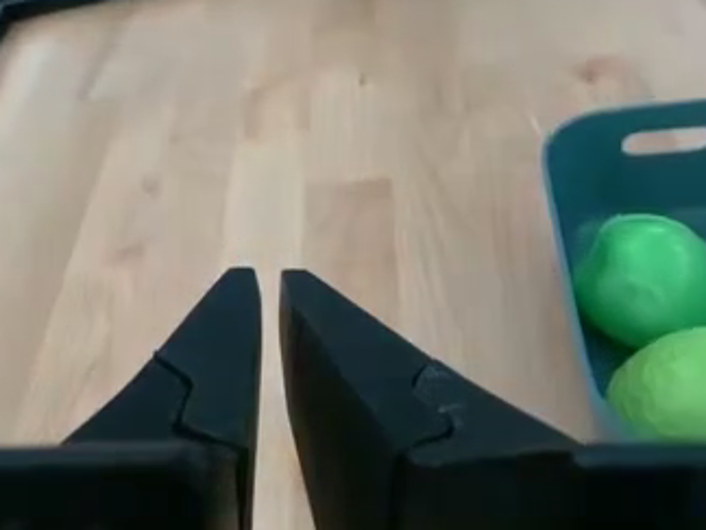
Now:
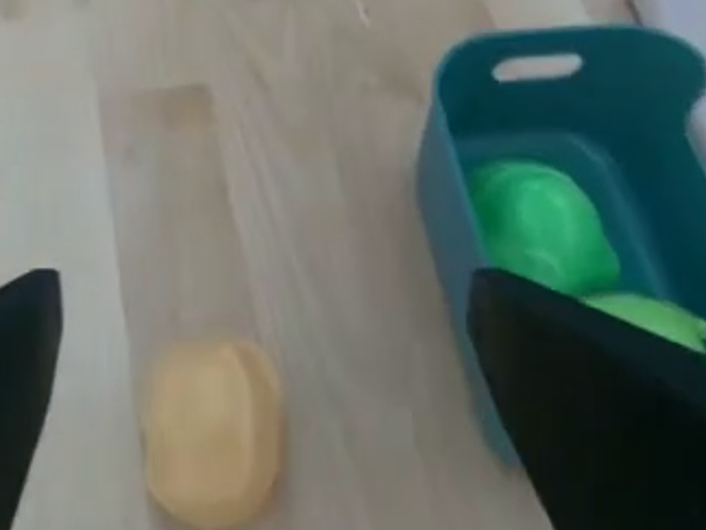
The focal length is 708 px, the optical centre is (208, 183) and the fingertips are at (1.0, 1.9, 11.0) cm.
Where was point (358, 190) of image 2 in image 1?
[509, 258]
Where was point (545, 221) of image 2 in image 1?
[658, 261]
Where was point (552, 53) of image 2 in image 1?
[680, 126]
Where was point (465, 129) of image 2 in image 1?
[603, 202]
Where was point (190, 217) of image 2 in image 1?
[362, 273]
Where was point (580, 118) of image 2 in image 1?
out of view
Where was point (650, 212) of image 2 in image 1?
out of view
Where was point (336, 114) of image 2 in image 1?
[498, 200]
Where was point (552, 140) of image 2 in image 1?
out of view
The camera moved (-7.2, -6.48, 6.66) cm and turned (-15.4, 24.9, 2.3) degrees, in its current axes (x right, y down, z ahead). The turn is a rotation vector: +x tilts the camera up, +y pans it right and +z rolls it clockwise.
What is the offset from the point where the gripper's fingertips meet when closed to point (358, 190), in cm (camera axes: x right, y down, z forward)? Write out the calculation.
Match in image 1: (509, 258)
Lens distortion: small
Without the rotation = (509, 258) rotated by (15.4, -24.9, -2.3) degrees = (183, 60)
Disparity in x = 183 − 358 = -175 px
Pixels from centre = 183 − 208 = -25 px
Depth = (focal length × move right − pixels from centre × move ahead) / disparity = (708 × (-7.2) − (-25) × 6.66) / (-175) = (-5097.6 − (-166.5)) / (-175) = -4931.1 / (-175) = 28.2 cm
Right of the camera = (x − centre x) × depth / focal length = (358 − 208) × 28.2 / 708 = 6.0 cm
Down from the camera = (y − centre y) × depth / focal length = (190 − 183) × 28.2 / 708 = 0.3 cm
Offset = (right, down, depth) − fingertips = (6.0, 0.3, 28.2) − (1.0, 1.9, 11.0) = (5.0, -1.6, 17.2) cm
Would the fingertips close on that exact spot? no
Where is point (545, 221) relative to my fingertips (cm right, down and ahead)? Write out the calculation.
Match in image 1: (658, 261)
Lens distortion: small
Without the rotation = (658, 261) rotated by (15.4, -24.9, -2.3) degrees = (301, 59)
Disparity in x = 301 − 545 = -244 px
Pixels from centre = 301 − 208 = 93 px
Depth = (focal length × move right − pixels from centre × move ahead) / disparity = (708 × (-7.2) − 93 × 6.66) / (-244) = (-5097.6 − 619.38) / (-244) = -5716.98 / (-244) = 23.4 cm
Right of the camera = (x − centre x) × depth / focal length = (545 − 208) × 23.4 / 708 = 11.1 cm
Down from the camera = (y − centre y) × depth / focal length = (221 − 183) × 23.4 / 708 = 1.3 cm
Offset = (right, down, depth) − fingertips = (11.1, 1.3, 23.4) − (1.0, 1.9, 11.0) = (10.1, -0.6, 12.4) cm
Would the fingertips close on that exact spot? no
